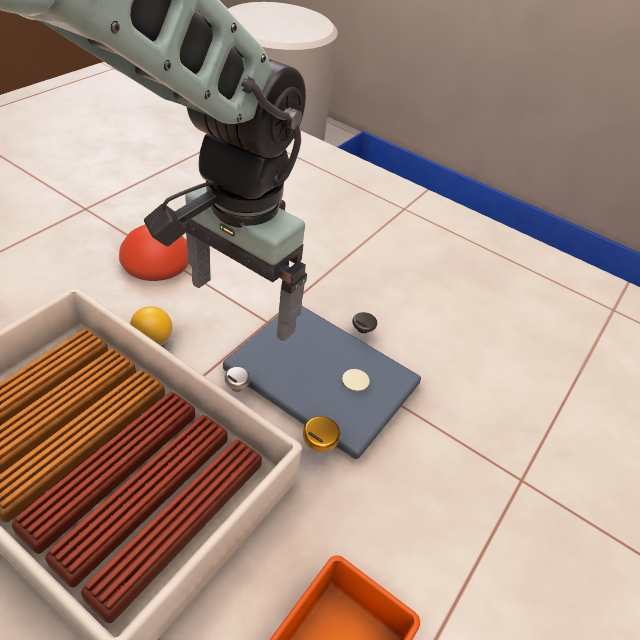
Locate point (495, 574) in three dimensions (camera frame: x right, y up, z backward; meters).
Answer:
(0.188, -0.273, -0.633)

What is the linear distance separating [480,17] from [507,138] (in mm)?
491

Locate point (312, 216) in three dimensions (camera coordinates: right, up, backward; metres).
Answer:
(-0.013, 0.185, -1.058)

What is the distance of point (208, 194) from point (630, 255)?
1866mm

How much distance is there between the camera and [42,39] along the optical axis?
2.41 metres

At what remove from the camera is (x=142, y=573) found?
1.830 feet

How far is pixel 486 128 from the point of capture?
2.56m

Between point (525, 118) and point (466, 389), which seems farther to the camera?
point (525, 118)

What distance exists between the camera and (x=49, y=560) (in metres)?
0.56

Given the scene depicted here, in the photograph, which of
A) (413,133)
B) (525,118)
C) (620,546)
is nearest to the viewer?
(620,546)

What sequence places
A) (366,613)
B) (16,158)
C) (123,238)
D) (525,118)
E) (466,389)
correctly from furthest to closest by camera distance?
(525,118), (16,158), (123,238), (466,389), (366,613)

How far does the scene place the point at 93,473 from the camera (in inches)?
24.53

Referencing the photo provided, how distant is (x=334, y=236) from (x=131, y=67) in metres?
0.65

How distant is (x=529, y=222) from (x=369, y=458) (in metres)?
1.67

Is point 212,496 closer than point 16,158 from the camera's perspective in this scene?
Yes

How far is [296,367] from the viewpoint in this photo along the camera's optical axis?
783 mm

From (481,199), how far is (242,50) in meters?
1.95

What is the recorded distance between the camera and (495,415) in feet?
2.58

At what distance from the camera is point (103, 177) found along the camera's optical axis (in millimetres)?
1073

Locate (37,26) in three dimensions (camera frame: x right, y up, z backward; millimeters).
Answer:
(-1134, 1178, -2371)

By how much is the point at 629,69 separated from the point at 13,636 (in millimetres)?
2421

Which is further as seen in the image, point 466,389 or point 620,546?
point 466,389

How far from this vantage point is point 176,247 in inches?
35.31
